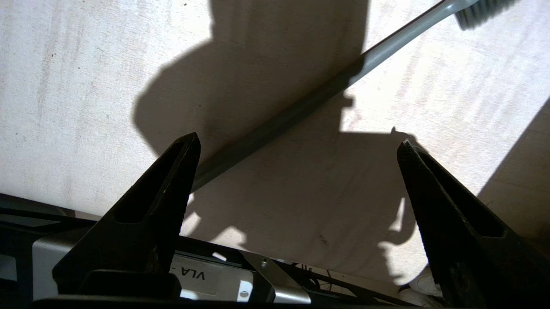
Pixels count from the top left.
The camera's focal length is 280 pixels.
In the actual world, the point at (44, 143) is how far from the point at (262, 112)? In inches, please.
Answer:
4.6 inches
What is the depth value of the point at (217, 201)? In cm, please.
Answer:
15.5 centimeters
